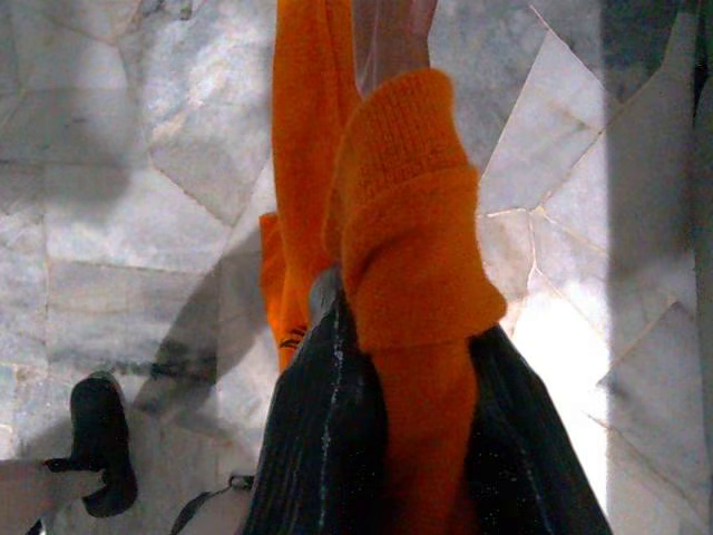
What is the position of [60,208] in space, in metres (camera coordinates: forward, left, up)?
(0.685, 0.449, 0.080)

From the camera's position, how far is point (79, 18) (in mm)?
711

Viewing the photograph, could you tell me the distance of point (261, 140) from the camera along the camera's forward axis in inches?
26.86

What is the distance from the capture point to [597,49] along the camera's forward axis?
69.2cm

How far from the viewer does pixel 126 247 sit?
675mm

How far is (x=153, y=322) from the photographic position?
26.09 inches

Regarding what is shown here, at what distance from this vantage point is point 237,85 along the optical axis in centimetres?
69.0

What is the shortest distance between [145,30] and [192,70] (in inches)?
4.00

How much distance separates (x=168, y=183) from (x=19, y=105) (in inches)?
10.71

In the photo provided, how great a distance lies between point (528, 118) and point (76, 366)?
0.766 meters

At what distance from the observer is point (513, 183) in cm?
67.4

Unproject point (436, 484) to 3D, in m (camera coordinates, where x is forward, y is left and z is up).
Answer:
(0.060, -0.011, -0.030)

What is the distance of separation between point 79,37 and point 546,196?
76.3 centimetres

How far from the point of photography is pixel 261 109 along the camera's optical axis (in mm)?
686

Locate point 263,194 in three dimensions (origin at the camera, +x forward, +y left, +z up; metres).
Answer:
(0.676, 0.139, 0.100)

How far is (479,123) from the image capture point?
679 millimetres

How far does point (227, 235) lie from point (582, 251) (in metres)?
0.528

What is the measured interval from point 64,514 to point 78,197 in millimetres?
456
